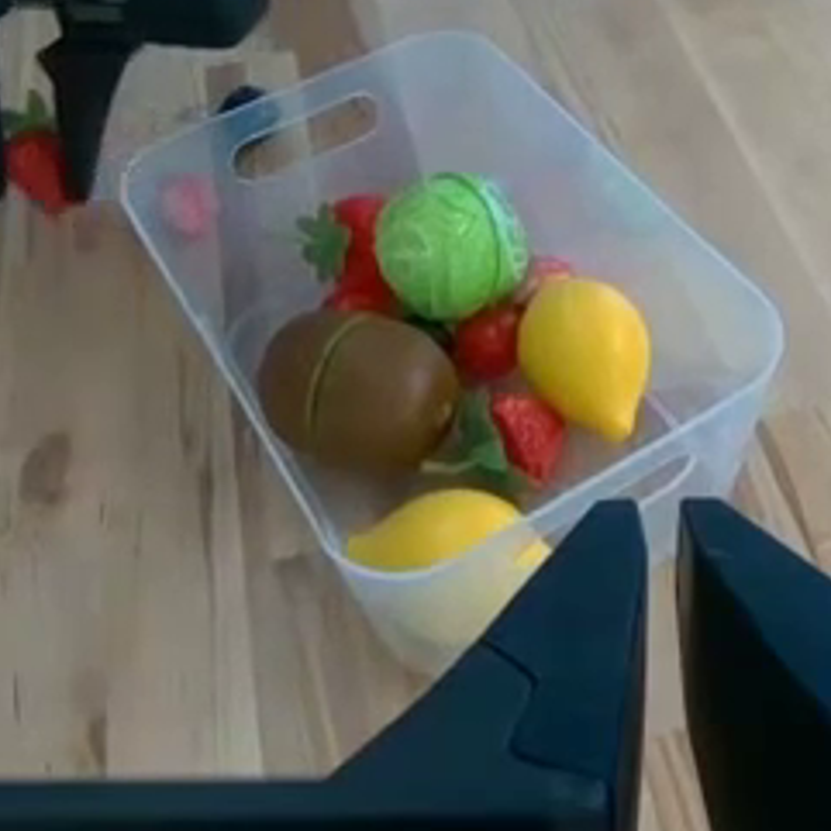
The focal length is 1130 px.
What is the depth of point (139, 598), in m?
0.360
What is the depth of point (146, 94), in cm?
53.0
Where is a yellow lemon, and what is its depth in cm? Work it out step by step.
Position in the image: (584, 332)
Edge pixels: (567, 417), (600, 284)
Apparent size = √((600 − 567)² + (417 − 284)²) = 137 px
Actual size ≈ 4.1 cm
Depth = focal length × actual size / apparent size = 1130 × 4.1 / 137 = 33.8 cm
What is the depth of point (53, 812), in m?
0.035
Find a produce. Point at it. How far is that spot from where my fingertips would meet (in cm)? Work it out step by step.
Where the fingertips would meet: pixel (672, 542), depth ≈ 10.9 cm
Produce: pixel (353, 374), depth ≈ 35.4 cm
Forward = object depth − fingertip depth = 35.4 − 10.9 = 24.5 cm
Right of the fingertips ≈ -7.6 cm
Down from the fingertips ≈ -1.1 cm
Straight-line distance = √(forward² + right² + down²) = √(24.5² + (-7.6)² + (-1.1)²) = 25.7 cm
